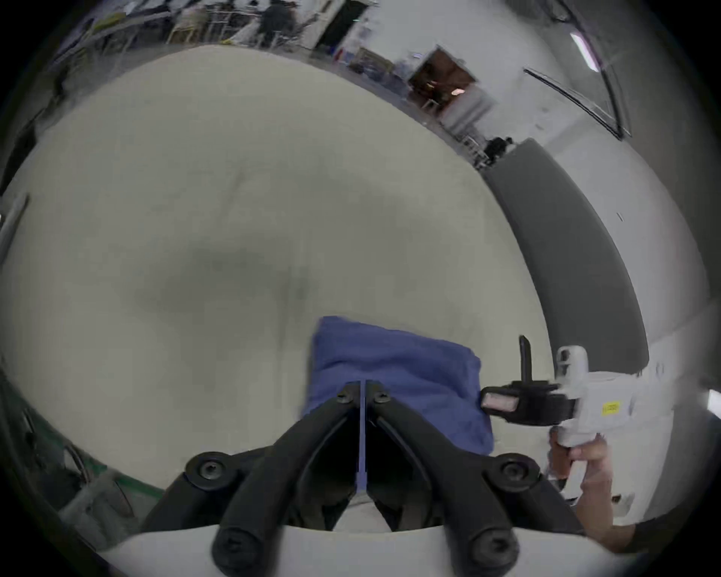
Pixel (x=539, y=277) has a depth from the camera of 842 millimeters.
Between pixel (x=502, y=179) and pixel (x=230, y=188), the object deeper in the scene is pixel (x=502, y=179).
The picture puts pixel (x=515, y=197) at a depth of 1043 millimeters.
